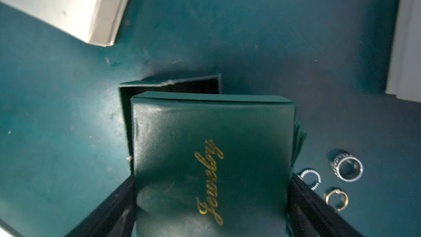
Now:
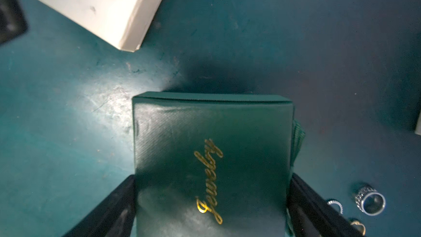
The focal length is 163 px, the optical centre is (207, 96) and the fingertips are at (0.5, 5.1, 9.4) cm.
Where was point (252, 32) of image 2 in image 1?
[208, 16]
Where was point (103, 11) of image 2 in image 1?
[71, 13]
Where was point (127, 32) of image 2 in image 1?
[93, 28]
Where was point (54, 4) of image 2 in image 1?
[36, 14]
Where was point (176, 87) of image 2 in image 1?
[149, 75]
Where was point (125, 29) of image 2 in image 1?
[90, 26]
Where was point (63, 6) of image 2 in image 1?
[43, 14]
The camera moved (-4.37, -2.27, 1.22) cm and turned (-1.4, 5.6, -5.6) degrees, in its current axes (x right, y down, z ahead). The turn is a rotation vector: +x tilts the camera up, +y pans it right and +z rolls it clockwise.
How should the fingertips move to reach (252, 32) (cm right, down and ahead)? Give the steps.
In image 1: (208, 16)
Lens distortion: small
Corrected for the turn = (208, 16) rotated by (1.4, -5.6, 5.6) degrees = (200, 11)
Disparity in x = 200 - 252 = -52 px
Pixels from centre = 200 - 207 = -7 px
Depth = (focal length × move right - pixels from centre × move ahead) / disparity = (163 × (-4.37) - (-7) × 1.22) / (-52) = (-712.31 - (-8.54)) / (-52) = -703.77 / (-52) = 13.5 cm
Right of the camera ≈ 3.7 cm
Down from the camera ≈ -4.9 cm
From the fingertips = (right, down, depth) - fingertips = (3.7, -4.9, 13.5) - (0.5, 5.1, 9.4) = (3.2, -10.0, 4.1) cm
Would the fingertips close on that exact spot? no
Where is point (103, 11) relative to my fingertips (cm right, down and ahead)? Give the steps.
In image 1: (71, 13)
Lens distortion: small
Corrected for the turn = (71, 13) rotated by (1.4, -5.6, 5.6) degrees = (49, -15)
Disparity in x = 49 - 103 = -54 px
Pixels from centre = 49 - 207 = -158 px
Depth = (focal length × move right - pixels from centre × move ahead) / disparity = (163 × (-4.37) - (-158) × 1.22) / (-54) = (-712.31 - (-192.76)) / (-54) = -519.55 / (-54) = 9.6 cm
Right of the camera ≈ -6.1 cm
Down from the camera ≈ -4.7 cm
From the fingertips = (right, down, depth) - fingertips = (-6.1, -4.7, 9.6) - (0.5, 5.1, 9.4) = (-6.6, -9.8, 0.2) cm
Would the fingertips close on that exact spot? no
